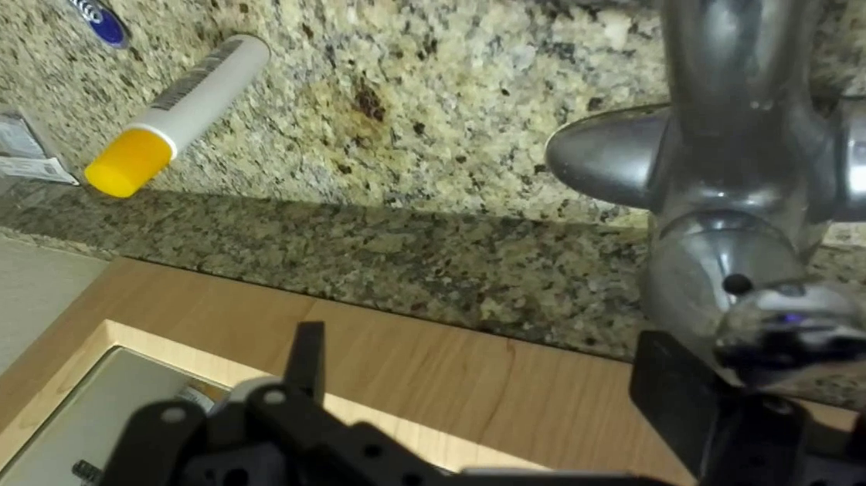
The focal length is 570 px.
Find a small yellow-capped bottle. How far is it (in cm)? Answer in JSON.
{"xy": [194, 101], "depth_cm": 27.8}
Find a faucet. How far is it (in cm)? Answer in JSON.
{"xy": [743, 168], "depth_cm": 16.5}
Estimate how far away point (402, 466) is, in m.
0.088
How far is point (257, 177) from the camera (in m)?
0.413
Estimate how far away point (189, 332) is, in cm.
35.1
